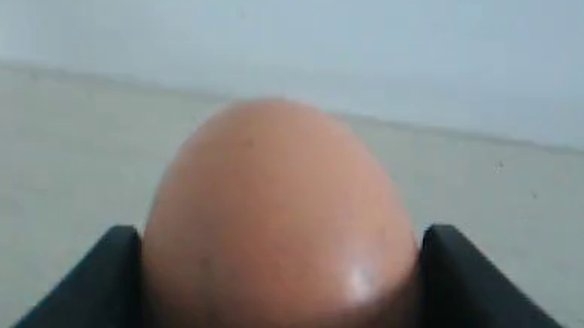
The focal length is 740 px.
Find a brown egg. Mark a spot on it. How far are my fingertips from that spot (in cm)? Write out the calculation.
Where the fingertips would meet: at (283, 278), depth ≈ 12.0 cm
Brown egg: at (280, 252), depth ≈ 9.5 cm
Ahead = object depth - fingertip depth = 9.5 - 12.0 = -2.5 cm
Right of the fingertips ≈ 0.0 cm
Down from the fingertips ≈ -1.0 cm
Total distance = √(ahead² + right² + down²) = √((-2.5)² + 0.0² + (-1.0)²) = 2.7 cm
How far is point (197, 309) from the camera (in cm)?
9.6
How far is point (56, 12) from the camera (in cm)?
46.9
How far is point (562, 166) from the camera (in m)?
0.410
